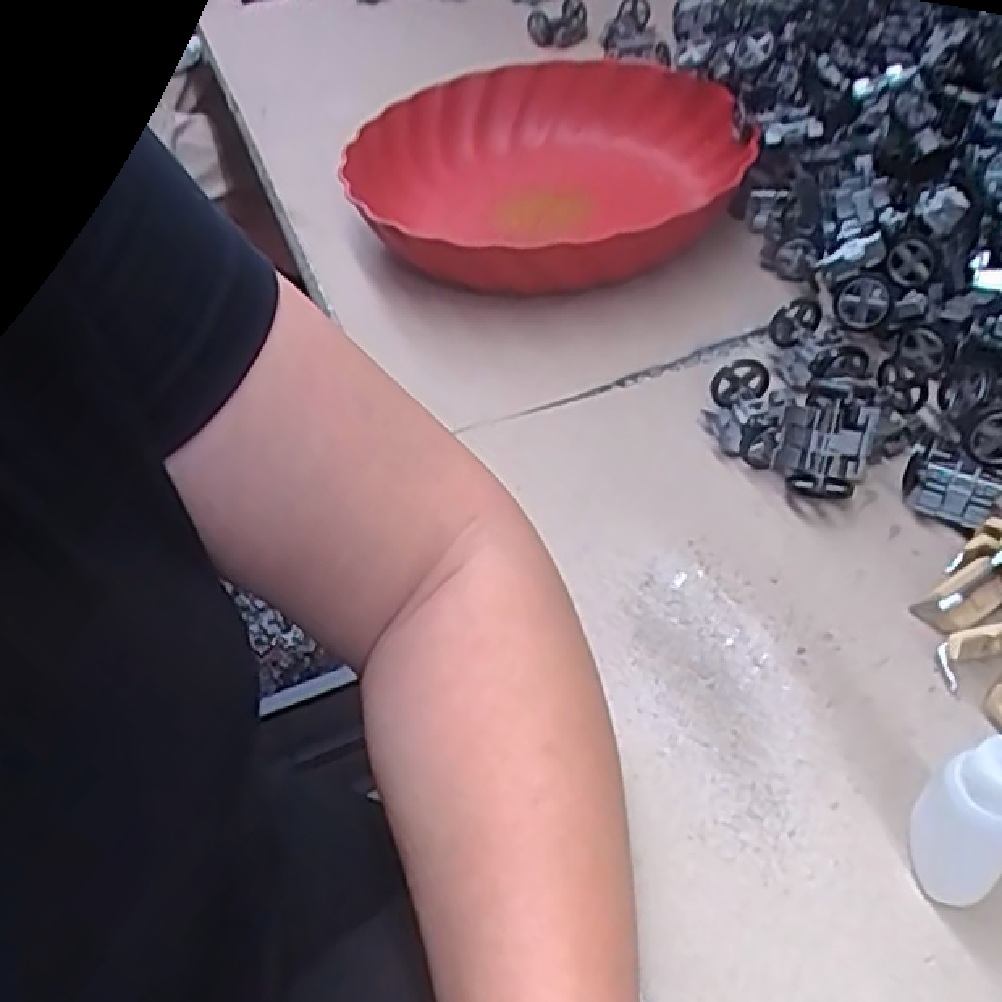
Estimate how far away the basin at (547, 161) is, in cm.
62.6
